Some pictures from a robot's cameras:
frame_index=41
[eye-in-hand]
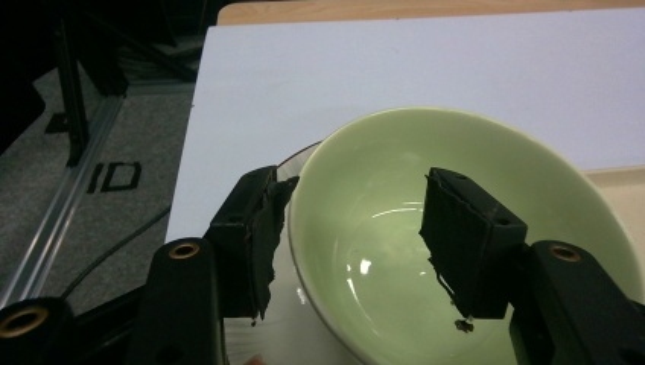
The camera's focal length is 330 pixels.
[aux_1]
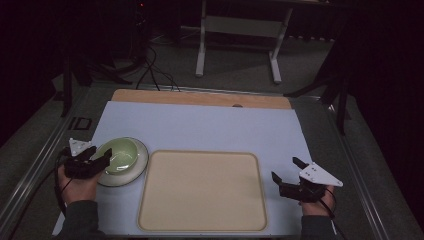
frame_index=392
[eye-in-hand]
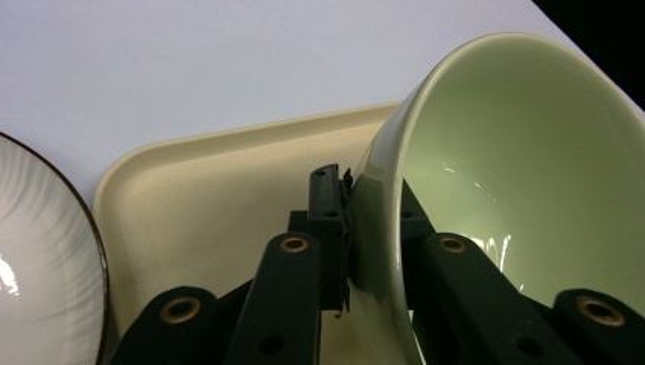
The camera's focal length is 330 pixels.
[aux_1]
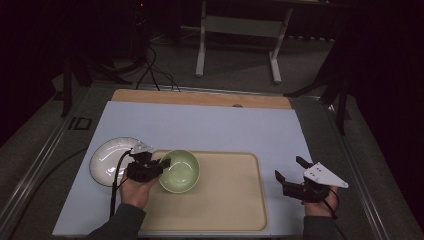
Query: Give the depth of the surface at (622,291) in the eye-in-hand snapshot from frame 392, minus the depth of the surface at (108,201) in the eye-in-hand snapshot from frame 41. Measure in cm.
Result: -80.5
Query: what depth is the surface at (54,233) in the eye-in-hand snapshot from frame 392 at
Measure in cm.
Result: 12.8
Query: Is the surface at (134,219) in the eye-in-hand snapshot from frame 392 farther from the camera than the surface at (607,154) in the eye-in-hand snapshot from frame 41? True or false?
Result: false
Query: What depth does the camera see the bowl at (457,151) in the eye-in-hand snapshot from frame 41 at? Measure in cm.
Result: 16.1
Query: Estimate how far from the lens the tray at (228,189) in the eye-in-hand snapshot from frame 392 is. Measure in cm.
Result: 18.0
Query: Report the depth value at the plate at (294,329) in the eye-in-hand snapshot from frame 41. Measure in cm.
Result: 16.0
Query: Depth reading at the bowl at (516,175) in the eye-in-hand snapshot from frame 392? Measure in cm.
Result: 17.2
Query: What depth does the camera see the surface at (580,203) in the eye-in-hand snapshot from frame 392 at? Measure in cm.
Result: 15.8
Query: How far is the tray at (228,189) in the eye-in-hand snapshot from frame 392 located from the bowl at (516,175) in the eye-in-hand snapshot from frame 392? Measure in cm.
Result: 15.3
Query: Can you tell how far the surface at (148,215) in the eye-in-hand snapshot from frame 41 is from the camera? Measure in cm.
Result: 91.2
